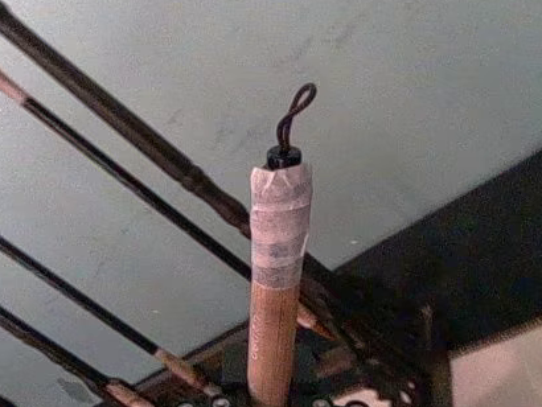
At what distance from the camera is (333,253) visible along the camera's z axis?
1.710ft

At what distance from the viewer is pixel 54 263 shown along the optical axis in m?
0.642

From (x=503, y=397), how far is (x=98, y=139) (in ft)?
1.288

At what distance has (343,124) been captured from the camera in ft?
1.396

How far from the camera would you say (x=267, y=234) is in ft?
0.372

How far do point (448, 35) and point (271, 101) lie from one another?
141mm

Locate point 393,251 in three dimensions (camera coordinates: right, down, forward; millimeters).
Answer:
(107, 42, 463)

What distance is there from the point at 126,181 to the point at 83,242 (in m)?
0.379

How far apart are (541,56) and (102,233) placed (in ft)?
1.498

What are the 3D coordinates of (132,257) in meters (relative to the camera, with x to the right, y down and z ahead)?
(-0.161, 0.062, 0.599)

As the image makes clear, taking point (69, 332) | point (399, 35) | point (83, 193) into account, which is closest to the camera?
point (399, 35)

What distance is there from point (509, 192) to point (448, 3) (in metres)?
0.144

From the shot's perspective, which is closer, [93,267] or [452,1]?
[452,1]

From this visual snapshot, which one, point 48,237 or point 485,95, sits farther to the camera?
point 48,237

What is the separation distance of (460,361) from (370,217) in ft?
0.586

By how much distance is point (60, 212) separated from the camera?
0.576 meters

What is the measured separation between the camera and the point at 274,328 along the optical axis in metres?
0.131

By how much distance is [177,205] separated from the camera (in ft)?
1.730

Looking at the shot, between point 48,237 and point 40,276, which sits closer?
point 40,276

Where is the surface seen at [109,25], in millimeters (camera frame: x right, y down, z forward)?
(-131, -144, 410)

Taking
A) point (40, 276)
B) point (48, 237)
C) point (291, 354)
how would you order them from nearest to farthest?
point (291, 354)
point (40, 276)
point (48, 237)

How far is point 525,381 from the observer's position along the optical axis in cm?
28.4

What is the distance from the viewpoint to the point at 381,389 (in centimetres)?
28.2
